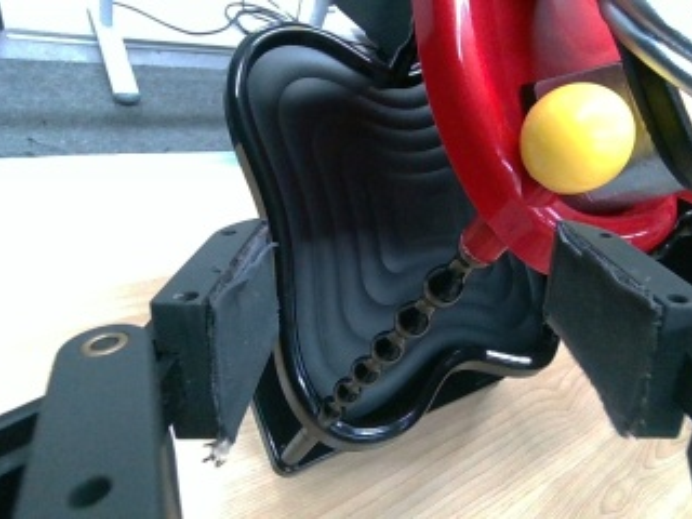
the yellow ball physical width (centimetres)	3.0
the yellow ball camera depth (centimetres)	12.8
